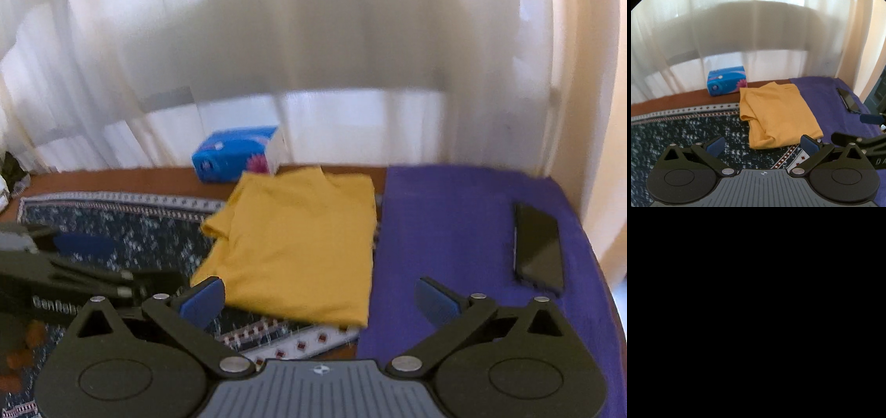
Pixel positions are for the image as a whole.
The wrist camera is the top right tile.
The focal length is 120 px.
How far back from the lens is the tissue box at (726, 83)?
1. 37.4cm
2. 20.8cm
1
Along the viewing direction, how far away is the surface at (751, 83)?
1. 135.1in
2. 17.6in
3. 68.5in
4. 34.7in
2
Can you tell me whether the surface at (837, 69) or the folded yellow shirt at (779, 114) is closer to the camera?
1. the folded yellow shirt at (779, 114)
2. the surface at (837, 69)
1
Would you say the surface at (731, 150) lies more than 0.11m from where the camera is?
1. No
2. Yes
2
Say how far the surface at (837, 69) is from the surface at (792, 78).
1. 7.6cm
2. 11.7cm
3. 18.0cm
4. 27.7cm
4
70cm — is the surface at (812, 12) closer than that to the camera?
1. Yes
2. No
1
